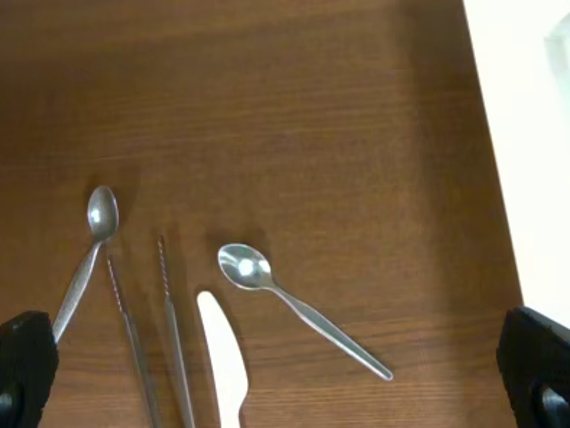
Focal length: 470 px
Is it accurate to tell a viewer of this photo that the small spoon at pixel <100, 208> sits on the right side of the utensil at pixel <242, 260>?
No.
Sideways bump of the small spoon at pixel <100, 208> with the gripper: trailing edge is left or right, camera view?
Right.
